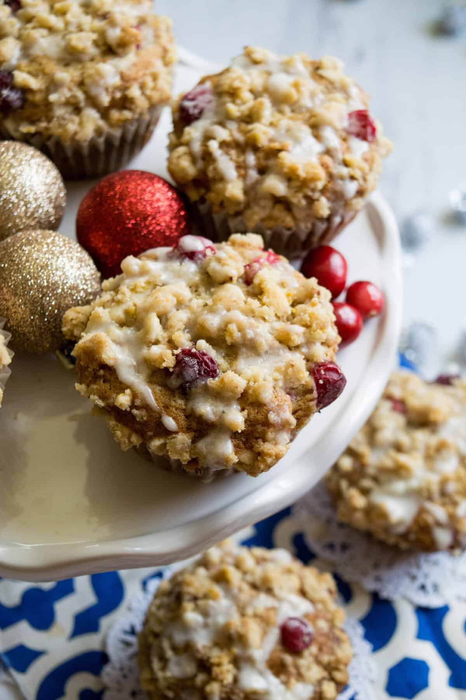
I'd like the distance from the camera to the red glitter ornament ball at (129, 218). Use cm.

35.8 centimeters, roughly.

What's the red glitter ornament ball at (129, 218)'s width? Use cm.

3.6 centimeters wide.

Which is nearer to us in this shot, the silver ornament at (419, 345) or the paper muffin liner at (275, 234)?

It looks like the paper muffin liner is nearer.

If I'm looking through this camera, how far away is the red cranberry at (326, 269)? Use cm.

I'd estimate 37.9 centimeters.

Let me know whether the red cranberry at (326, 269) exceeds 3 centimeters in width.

no

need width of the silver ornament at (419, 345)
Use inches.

Approximately 1.0 inches.

